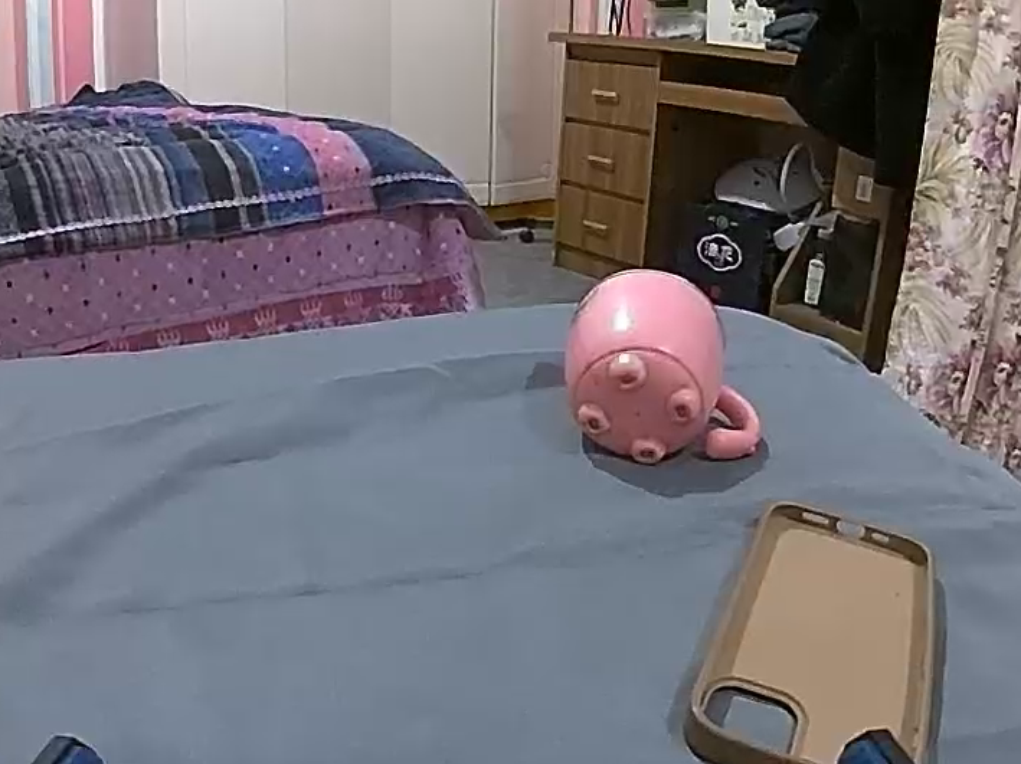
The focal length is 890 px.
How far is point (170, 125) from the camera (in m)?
1.32
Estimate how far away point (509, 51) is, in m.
2.93
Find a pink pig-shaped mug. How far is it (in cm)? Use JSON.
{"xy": [647, 367], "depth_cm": 38.6}
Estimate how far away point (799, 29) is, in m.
1.81
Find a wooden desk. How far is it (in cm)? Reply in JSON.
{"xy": [654, 130], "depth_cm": 228.2}
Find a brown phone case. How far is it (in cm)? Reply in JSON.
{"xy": [820, 648], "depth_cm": 28.9}
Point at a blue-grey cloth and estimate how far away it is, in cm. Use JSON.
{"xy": [323, 619], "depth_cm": 30.2}
